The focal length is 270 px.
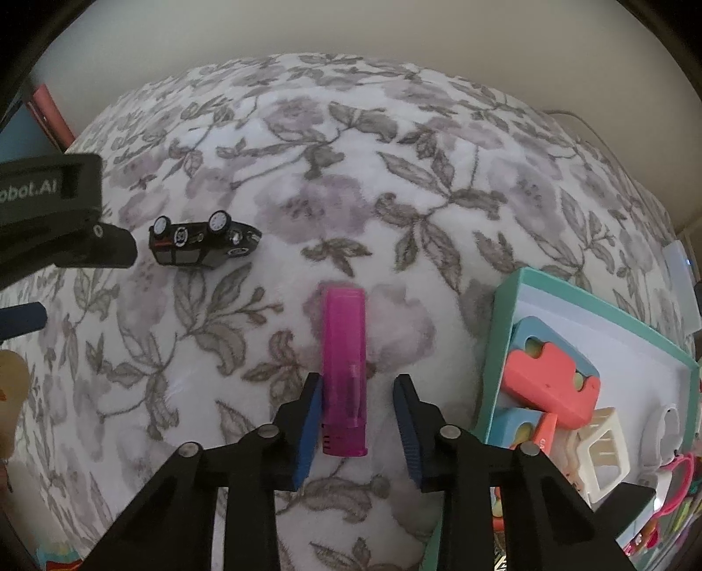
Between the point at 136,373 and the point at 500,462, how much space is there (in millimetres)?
194

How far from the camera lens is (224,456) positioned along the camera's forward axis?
0.215ft

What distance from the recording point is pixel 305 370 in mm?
130

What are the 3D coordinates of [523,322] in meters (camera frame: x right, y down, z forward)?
(0.084, 0.006, 0.116)

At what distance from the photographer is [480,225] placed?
15.5cm

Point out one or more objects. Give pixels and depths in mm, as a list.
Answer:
- small black toy car (202,243): 123 mm
- teal-rimmed box (505,351): 101 mm

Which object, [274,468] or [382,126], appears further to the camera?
[382,126]

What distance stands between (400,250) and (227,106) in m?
0.26

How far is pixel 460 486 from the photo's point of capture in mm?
54

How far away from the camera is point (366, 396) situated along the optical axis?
0.392 feet

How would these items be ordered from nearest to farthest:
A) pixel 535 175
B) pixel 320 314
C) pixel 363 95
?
1. pixel 320 314
2. pixel 535 175
3. pixel 363 95

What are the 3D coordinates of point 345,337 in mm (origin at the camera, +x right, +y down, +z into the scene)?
(-5, 13, 123)

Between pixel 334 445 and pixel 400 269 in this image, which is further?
pixel 400 269

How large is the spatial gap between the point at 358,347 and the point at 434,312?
0.152 ft

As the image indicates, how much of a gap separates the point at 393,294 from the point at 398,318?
0.01 m

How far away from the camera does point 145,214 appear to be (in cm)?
16.5

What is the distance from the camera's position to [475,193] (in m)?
0.16

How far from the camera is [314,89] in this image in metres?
0.21
